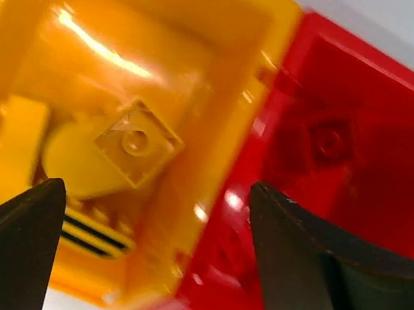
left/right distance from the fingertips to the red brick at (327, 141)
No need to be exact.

Best guess: 0.09 m to the right.

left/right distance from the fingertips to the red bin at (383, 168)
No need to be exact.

Close to 0.14 m to the right.

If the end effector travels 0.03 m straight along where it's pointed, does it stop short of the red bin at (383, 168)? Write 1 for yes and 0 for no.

1

